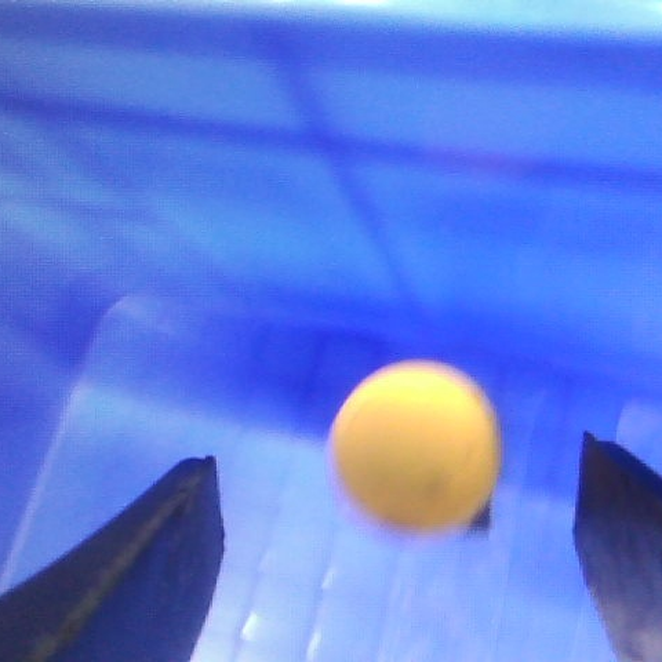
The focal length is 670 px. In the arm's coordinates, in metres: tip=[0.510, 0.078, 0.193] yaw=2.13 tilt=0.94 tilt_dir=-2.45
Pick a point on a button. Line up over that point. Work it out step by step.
Button: at (417, 444)
Going straight down, the gripper lands at: (417, 530)
Offset right in the picture ≈ 0.001 m
Offset up in the picture ≈ 0.016 m
Picture right, in the arm's axes = (cos(yaw), sin(yaw)) = (cos(2.13), sin(2.13)) = (-0.531, 0.848)
Picture up, in the arm's axes = (-sin(yaw), cos(yaw)) = (-0.848, -0.531)
Move = offset right × picture right + offset up × picture up = 0.001 × (-0.531, 0.848) + 0.016 × (-0.848, -0.531) = (-0.014, -0.008) m
Goal = tip + move = (0.510, 0.078) + (-0.014, -0.008) = (0.496, 0.070) m
Distance to move = √((-0.014)² + (-0.008)²) = 0.016 m
Lined up already (within 0.02 m)? 0.016 < 0.02, so yes
